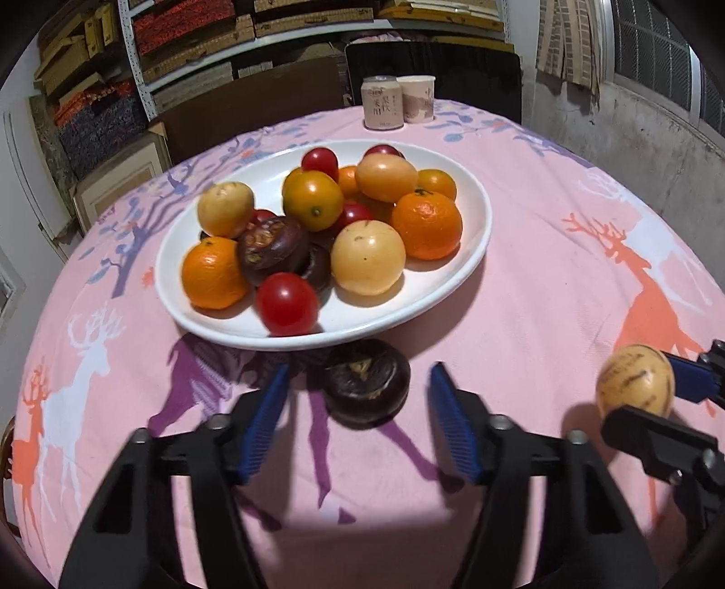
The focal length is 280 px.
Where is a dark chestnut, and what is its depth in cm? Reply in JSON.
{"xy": [366, 379], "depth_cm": 11.6}
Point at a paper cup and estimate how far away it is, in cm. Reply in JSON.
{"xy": [416, 89], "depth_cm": 35.2}
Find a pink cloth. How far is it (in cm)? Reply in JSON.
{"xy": [340, 508], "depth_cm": 9.7}
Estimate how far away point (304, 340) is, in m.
0.111
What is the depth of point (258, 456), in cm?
7.2
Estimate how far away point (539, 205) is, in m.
0.212
